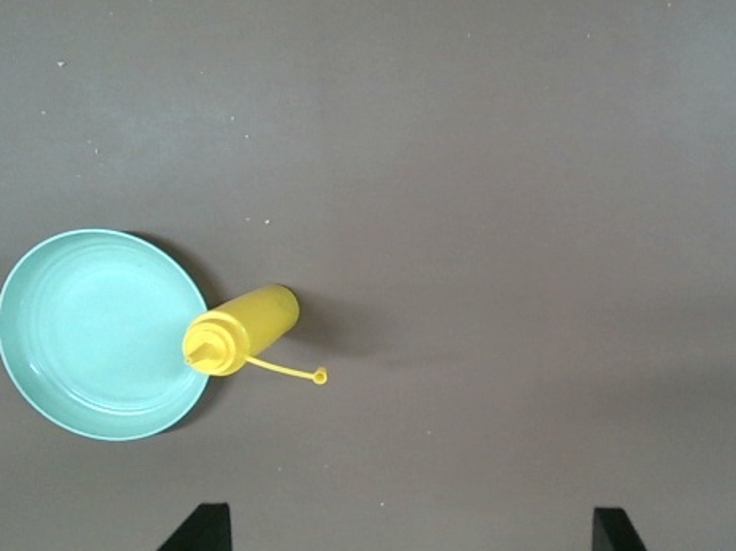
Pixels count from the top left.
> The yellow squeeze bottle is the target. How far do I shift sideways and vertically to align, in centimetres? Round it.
Left 15 cm, then up 0 cm.
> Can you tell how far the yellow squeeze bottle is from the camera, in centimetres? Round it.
42 cm.
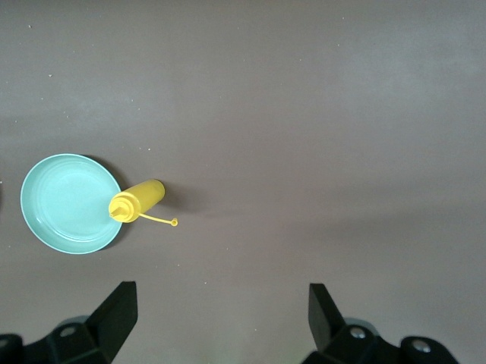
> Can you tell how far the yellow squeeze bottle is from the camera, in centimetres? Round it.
43 cm.
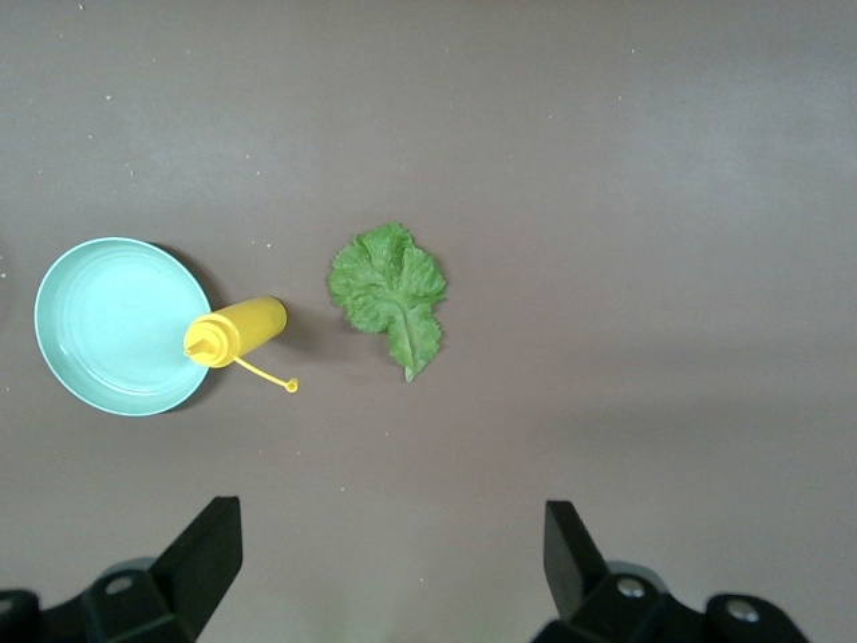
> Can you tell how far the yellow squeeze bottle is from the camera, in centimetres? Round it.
43 cm.
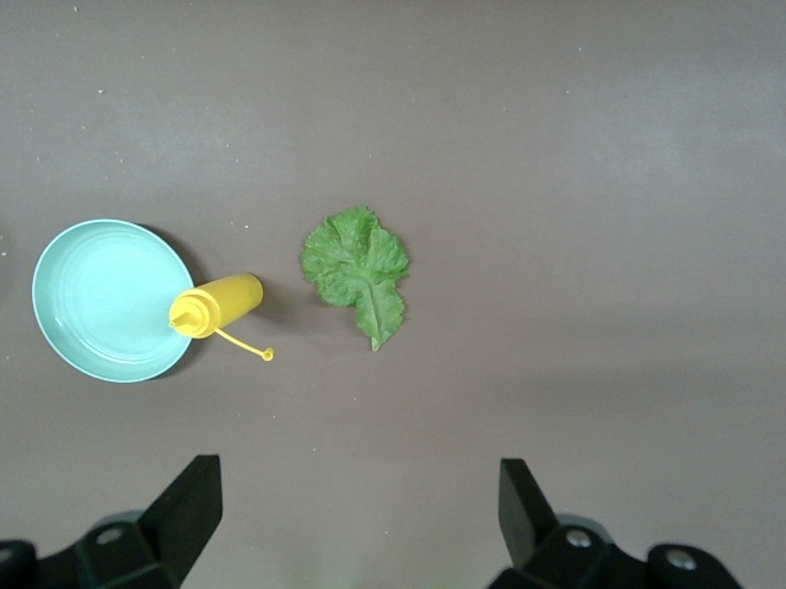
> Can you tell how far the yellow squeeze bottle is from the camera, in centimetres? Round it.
43 cm.
